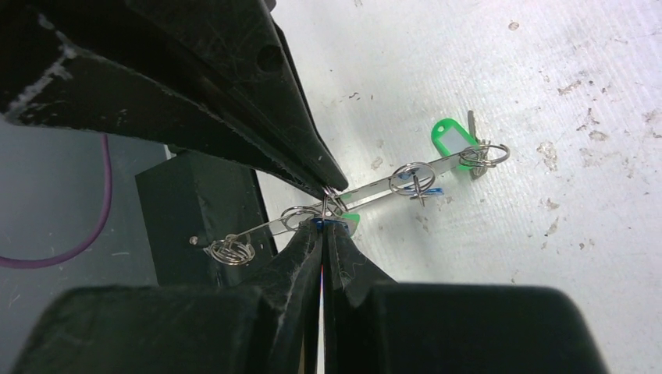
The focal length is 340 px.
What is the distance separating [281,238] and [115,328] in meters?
0.273

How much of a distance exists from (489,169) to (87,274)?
1.375ft

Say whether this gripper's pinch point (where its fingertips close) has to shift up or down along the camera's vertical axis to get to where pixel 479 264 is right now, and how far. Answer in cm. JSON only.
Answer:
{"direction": "down", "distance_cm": 3.9}

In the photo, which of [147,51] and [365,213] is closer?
[147,51]

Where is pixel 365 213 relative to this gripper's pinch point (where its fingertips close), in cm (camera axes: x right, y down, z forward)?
(3.3, 0.4, 12.8)

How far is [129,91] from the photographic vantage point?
0.076m

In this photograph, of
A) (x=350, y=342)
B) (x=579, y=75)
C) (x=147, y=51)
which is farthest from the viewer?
(x=579, y=75)

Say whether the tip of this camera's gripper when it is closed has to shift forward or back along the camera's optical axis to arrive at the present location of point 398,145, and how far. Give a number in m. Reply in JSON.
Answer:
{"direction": "forward", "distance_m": 0.124}

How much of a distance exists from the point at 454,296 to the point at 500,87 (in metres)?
0.262

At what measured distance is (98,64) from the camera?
0.065 meters

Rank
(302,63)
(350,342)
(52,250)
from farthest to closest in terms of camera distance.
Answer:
(52,250), (302,63), (350,342)

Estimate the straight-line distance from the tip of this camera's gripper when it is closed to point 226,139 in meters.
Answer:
0.062

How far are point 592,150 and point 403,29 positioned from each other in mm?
166

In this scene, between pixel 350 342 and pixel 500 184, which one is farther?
pixel 500 184

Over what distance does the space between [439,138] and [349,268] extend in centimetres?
20.1

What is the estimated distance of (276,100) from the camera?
0.104 meters

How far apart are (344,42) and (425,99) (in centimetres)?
8.8

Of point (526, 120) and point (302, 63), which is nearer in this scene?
point (526, 120)

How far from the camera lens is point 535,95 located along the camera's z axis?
9.63 inches

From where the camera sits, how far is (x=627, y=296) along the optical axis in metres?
0.219

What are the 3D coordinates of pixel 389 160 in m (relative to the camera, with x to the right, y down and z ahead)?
(0.050, -0.021, 0.275)

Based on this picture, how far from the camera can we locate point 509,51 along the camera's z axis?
0.252 meters

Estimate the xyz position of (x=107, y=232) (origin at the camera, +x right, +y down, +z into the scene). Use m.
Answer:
(-0.241, 0.050, 0.365)

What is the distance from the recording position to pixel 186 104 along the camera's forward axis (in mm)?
89

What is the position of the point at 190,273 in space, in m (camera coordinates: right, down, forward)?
(-0.133, 0.084, 0.326)

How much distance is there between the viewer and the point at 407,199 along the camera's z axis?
0.879 feet

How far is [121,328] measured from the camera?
0.103 ft
